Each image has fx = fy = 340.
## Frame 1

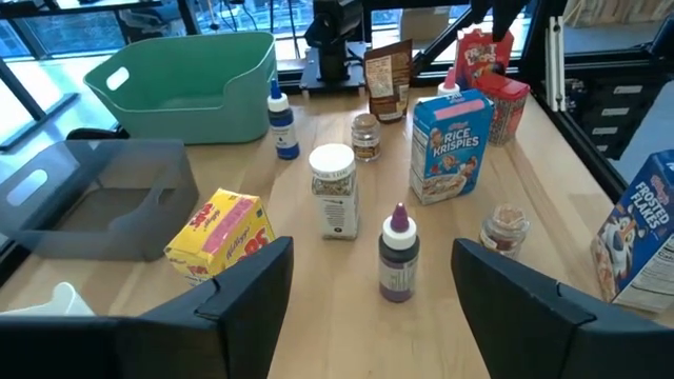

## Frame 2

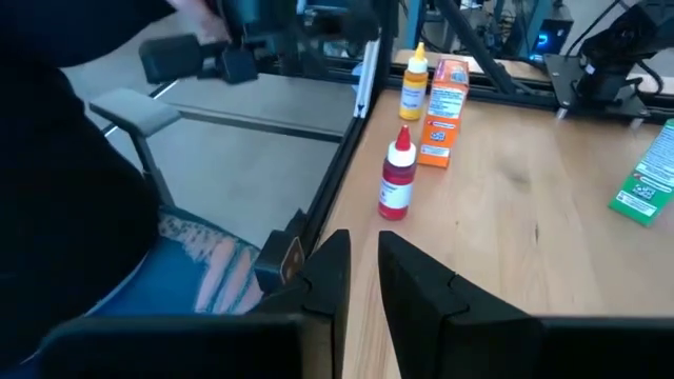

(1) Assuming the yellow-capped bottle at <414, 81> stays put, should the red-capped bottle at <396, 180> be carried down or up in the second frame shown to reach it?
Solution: up
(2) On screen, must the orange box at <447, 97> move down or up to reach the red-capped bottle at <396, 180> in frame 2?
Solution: down
